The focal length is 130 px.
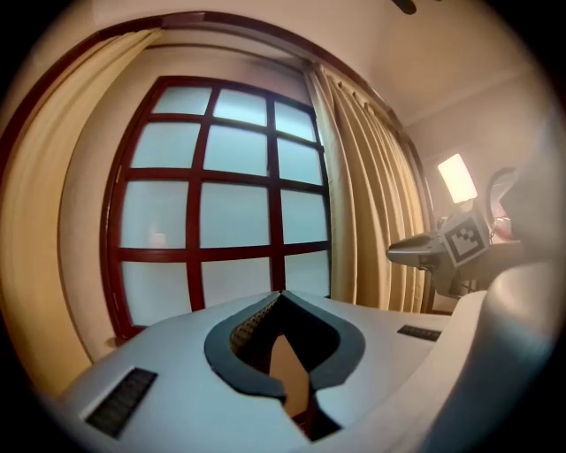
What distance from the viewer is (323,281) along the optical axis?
55.9 centimetres

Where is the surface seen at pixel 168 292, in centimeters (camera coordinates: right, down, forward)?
(-34.5, 20.5, 30.4)

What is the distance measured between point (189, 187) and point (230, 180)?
135 millimetres

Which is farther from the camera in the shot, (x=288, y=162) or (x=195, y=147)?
(x=288, y=162)

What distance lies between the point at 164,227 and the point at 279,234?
0.380 m

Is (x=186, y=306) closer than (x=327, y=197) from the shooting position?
Yes

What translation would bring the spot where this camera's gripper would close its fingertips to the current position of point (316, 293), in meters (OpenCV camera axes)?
(0.139, 0.248, 0.427)

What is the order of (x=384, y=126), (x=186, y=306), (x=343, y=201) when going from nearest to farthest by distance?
(x=186, y=306), (x=343, y=201), (x=384, y=126)

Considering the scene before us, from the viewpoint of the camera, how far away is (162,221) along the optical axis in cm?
32.1

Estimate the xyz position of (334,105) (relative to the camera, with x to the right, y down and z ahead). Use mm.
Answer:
(287, -655, 560)

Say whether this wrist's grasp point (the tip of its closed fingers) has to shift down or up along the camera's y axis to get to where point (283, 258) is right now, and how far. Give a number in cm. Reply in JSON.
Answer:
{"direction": "down", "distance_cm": 7.3}

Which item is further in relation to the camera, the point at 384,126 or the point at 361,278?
the point at 384,126

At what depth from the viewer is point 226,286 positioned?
388 millimetres

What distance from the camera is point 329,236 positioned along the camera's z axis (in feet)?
1.970

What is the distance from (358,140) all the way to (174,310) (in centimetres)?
103.6

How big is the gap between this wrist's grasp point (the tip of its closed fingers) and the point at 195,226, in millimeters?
377

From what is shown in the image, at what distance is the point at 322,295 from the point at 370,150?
28.88 inches

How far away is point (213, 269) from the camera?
1.235ft

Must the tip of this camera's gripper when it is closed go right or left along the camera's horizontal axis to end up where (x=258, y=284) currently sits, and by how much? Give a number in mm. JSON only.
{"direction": "left", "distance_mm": 91}

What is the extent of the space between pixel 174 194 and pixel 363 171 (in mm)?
731

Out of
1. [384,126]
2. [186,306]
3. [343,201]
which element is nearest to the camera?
[186,306]

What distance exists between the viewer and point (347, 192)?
0.482 m

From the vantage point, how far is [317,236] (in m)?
0.570

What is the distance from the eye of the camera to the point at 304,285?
516 mm

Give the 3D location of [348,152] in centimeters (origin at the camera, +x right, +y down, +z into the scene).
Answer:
(31.0, -33.8, 54.2)

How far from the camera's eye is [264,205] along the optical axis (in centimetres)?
47.6

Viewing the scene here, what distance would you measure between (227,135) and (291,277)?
60.2cm
